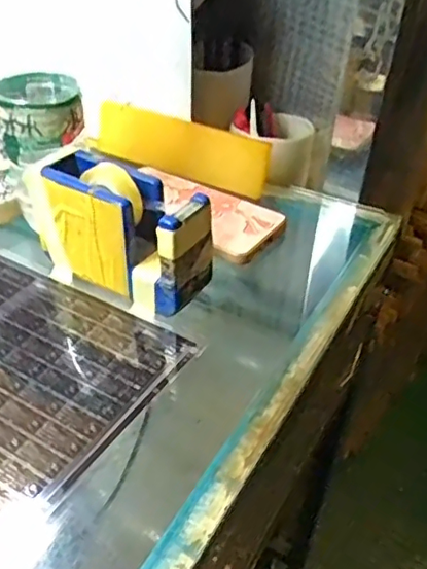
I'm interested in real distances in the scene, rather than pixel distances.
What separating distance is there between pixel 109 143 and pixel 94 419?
0.377 meters

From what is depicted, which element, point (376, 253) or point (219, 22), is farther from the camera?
point (219, 22)

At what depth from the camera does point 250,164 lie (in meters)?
0.586

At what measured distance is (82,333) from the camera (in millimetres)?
413

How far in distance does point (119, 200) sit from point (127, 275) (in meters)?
0.056

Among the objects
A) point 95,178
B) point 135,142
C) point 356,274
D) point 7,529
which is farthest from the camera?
point 135,142

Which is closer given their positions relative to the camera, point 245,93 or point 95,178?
point 95,178

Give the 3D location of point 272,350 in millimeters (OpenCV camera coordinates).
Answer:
(72, 83, 720)

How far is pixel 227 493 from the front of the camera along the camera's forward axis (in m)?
0.320

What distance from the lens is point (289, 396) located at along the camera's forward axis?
14.98 inches

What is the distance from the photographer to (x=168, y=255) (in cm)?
39.5

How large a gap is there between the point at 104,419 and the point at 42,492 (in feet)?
0.196

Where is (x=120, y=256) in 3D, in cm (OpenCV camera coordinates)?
(-6.6, -1.8, 42.5)

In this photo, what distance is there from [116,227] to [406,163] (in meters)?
0.447

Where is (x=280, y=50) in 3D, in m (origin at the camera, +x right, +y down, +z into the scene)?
(0.068, -0.235, 0.650)

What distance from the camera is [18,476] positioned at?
31.7 cm

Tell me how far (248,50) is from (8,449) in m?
0.499

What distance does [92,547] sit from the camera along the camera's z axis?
0.932 feet

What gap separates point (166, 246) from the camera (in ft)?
1.284

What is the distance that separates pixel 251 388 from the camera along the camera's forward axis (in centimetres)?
70.6

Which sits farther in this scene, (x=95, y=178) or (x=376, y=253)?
(x=376, y=253)

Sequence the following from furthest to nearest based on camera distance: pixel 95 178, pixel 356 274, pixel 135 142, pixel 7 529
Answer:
1. pixel 135 142
2. pixel 356 274
3. pixel 95 178
4. pixel 7 529
